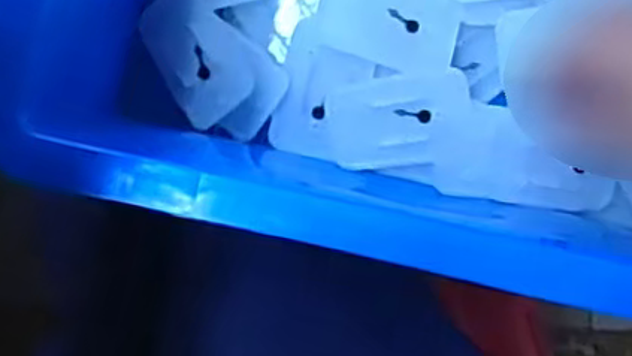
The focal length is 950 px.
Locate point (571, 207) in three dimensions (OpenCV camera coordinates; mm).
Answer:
(126, 14, 472)

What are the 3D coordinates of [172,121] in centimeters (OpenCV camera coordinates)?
(-7.2, -2.9, 48.0)

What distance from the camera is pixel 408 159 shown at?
0.47m

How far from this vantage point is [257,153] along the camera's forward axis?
1.575 ft

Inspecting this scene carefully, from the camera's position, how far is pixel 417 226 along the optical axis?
463 mm

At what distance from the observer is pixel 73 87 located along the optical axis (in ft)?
1.36

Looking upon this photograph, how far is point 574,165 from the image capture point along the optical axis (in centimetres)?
45.9

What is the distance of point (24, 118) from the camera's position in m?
0.36

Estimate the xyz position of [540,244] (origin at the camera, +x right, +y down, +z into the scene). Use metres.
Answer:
(0.108, 0.031, 0.463)

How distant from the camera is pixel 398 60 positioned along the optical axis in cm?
46.5

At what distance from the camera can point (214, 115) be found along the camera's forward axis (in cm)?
47.2

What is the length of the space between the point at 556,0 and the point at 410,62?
77 mm

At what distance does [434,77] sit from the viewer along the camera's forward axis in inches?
18.20

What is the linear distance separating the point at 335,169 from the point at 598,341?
59.5cm
